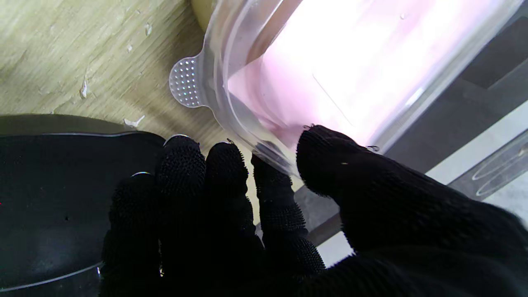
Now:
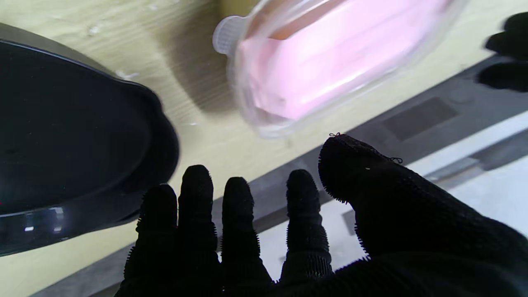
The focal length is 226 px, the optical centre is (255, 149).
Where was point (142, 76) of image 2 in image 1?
[149, 117]
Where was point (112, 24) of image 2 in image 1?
[100, 79]
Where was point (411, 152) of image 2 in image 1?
[500, 99]
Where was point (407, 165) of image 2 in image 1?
[498, 117]
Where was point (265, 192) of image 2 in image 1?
hidden
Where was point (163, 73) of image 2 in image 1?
[169, 108]
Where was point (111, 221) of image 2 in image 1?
hidden
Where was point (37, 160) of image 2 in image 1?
[92, 219]
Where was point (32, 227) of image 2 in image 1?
hidden
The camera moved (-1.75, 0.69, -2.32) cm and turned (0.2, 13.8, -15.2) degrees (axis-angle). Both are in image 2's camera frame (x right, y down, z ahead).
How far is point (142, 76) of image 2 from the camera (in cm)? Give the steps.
In image 1: (149, 117)
Lens distortion: small
With the camera's turn undone = (149, 117) rotated by (-0.2, -13.8, 15.2) degrees = (88, 74)
Disparity in x = 88 - 142 = -54 px
Pixels from centre = 88 - 255 = -167 px
Depth = (focal length * move right - pixels from centre * move ahead) / disparity = (226 * (-1.75) - (-167) * (-2.32)) / (-54) = (-395.5 - 387.44) / (-54) = -782.94 / (-54) = 14.5 cm
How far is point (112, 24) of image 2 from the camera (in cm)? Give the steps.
In image 1: (100, 79)
Lens distortion: small
With the camera's turn undone = (100, 79) rotated by (-0.2, -13.8, 15.2) degrees = (35, 10)
Disparity in x = 35 - 112 = -77 px
Pixels from centre = 35 - 255 = -220 px
Depth = (focal length * move right - pixels from centre * move ahead) / disparity = (226 * (-1.75) - (-220) * (-2.32)) / (-77) = (-395.5 - 510.4) / (-77) = -905.9 / (-77) = 11.8 cm
